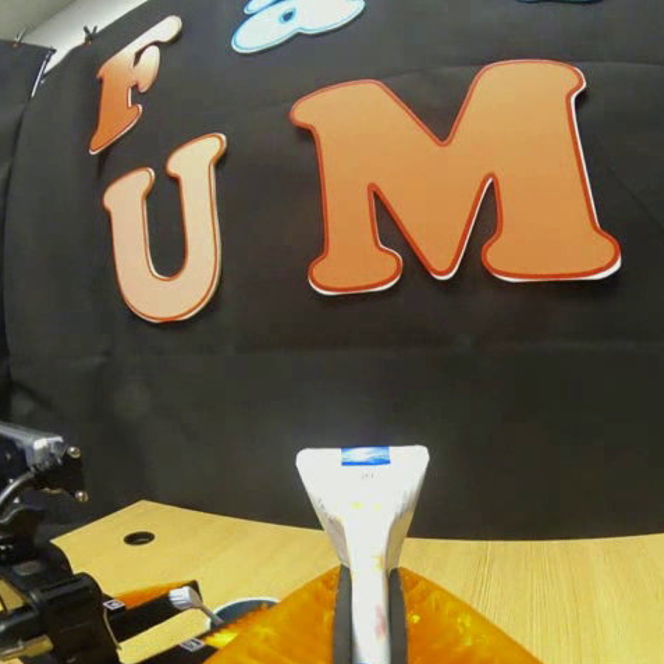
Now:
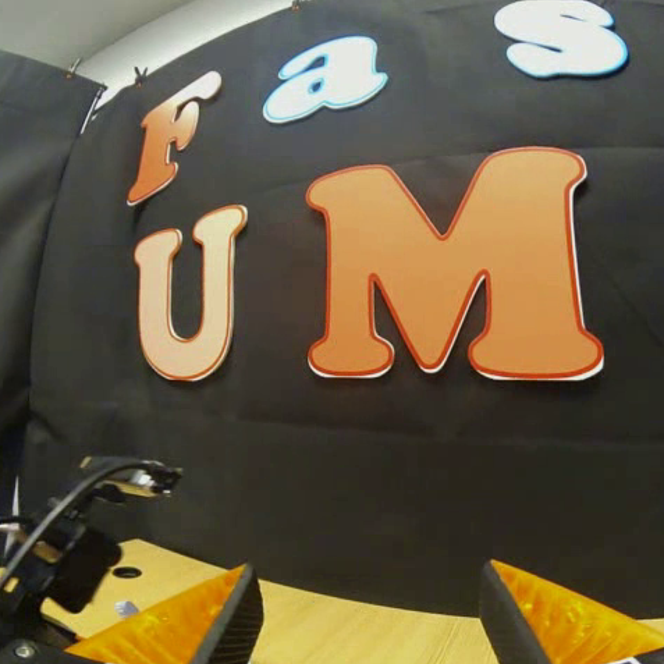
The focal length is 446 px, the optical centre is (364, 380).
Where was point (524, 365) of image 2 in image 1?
[540, 266]
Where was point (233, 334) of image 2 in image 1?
[221, 264]
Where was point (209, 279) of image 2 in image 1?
[189, 211]
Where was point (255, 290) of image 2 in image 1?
[242, 216]
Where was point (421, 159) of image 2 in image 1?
[411, 72]
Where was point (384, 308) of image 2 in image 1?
[388, 217]
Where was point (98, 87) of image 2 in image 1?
[46, 51]
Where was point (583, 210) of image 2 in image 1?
[586, 118]
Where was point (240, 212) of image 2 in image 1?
[217, 140]
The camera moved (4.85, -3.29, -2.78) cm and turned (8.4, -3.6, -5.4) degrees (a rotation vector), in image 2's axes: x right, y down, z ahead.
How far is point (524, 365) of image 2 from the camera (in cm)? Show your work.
Same point in image 1: (540, 266)
Lens distortion: too large to triangulate
Depth ≈ 45.1 cm
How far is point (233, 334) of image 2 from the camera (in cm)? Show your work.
Same point in image 1: (221, 264)
Lens distortion: too large to triangulate
Depth ≈ 63.7 cm
